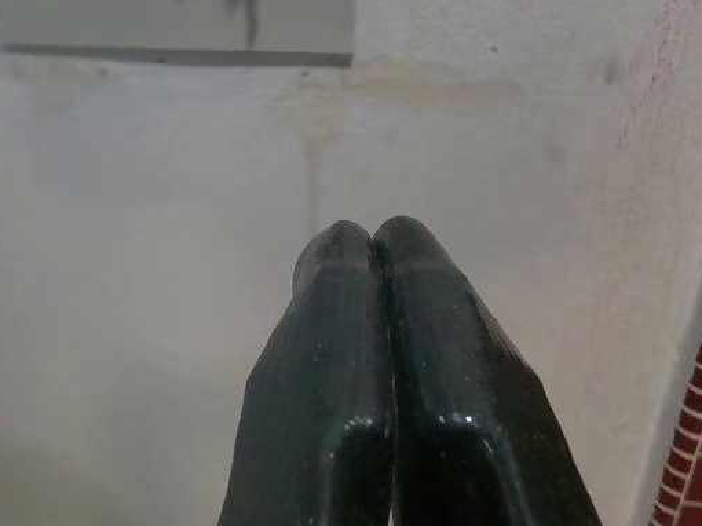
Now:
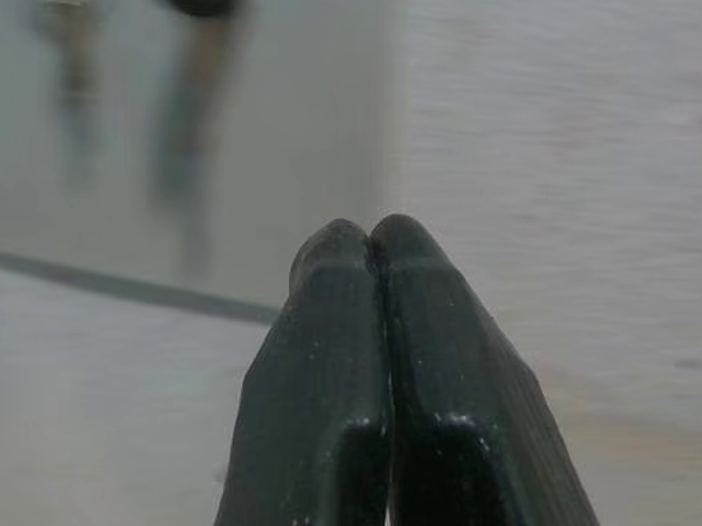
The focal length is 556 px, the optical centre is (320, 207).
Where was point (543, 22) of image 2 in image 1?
out of view
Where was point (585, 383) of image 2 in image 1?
[489, 86]
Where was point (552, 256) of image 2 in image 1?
[471, 24]
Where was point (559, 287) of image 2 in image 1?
[475, 39]
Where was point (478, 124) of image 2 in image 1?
out of view
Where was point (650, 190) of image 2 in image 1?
out of view
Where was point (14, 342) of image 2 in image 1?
[169, 130]
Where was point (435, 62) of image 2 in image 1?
out of view
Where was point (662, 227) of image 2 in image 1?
[516, 4]
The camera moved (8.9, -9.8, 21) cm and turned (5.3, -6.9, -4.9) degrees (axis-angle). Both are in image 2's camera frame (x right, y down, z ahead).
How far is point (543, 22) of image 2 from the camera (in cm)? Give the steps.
Same point in image 1: out of view, so can't triangulate
Depth by eye ~ 16.3 cm
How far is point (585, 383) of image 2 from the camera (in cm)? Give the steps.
Same point in image 1: (489, 86)
Lens distortion: small
With the camera's turn undone = (489, 86) rotated by (-5.3, 6.9, 4.9) degrees = (570, 153)
Parallax in y = 153 - 383 = -230 px
Pixels from centre = 153 - 207 = -54 px
Depth = (focal length * move down - pixels from centre * move ahead) / parallax = (556 * (-9.8) - (-54) * 21) / (-230) = (-5448.8 - (-1134)) / (-230) = -4314.8 / (-230) = 18.8 cm
